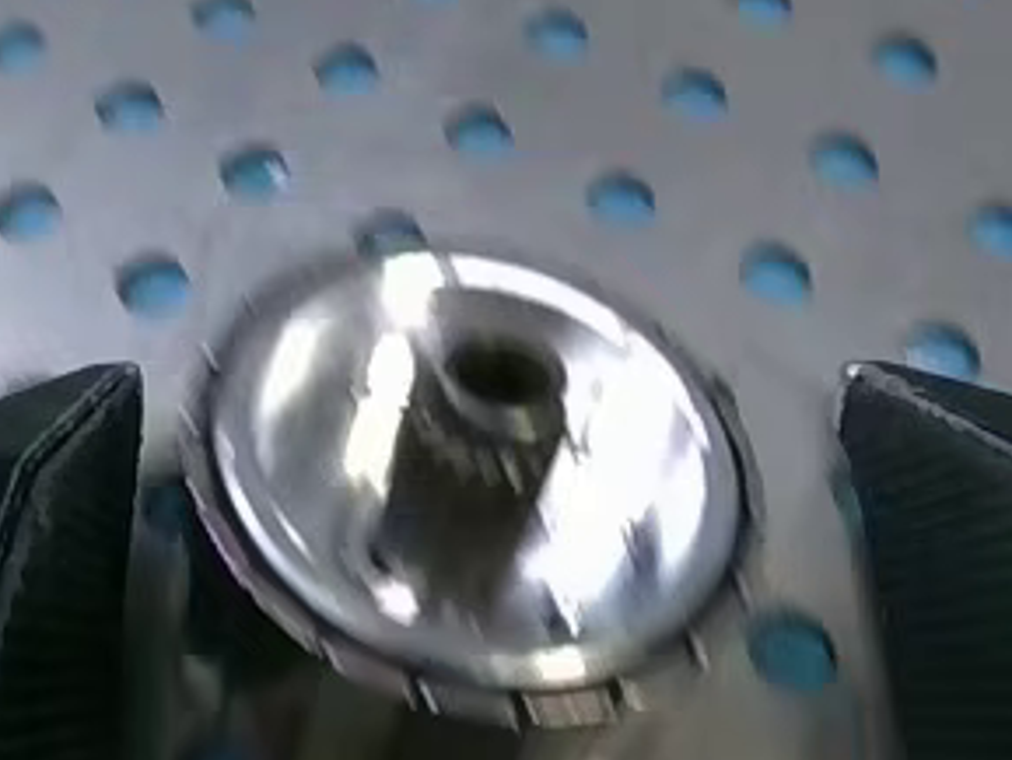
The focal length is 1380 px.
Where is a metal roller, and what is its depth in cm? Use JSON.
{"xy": [474, 492], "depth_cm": 8.4}
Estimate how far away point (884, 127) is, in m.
0.138
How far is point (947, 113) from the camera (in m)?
0.139
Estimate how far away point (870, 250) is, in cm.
12.9
